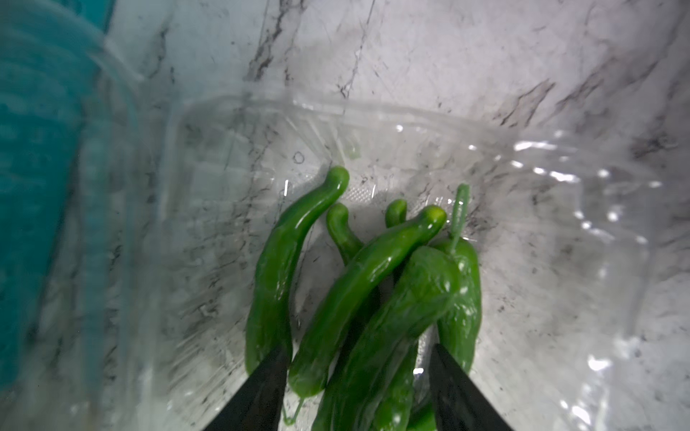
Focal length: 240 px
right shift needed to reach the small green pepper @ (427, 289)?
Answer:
yes
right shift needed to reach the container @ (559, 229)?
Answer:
yes
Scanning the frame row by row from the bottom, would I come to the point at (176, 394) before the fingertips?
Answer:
Yes.
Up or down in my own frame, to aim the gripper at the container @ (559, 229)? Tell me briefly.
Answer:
Go up.
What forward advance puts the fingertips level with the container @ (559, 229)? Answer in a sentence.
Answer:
The approach-axis offset between the TCP and the container @ (559, 229) is 0.03m.
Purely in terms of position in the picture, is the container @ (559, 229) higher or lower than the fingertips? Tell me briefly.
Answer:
The container @ (559, 229) is higher in the picture.
